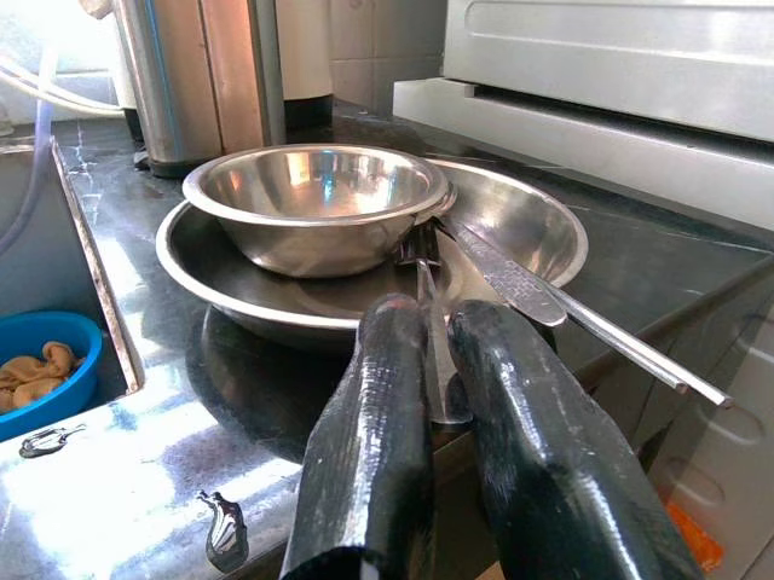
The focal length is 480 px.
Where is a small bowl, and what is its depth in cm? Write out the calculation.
Pixel: (334, 235)
Opposite edges: (203, 211), (432, 211)
Span in pixels = 432 − 203 = 229 px
Real span ≈ 9.3 cm
Distance from the camera = focal length × real span / span in pixels = 480 × 9.3 / 229 = 19.5 cm
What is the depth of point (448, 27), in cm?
51.7
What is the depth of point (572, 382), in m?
0.07
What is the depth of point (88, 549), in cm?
11.1
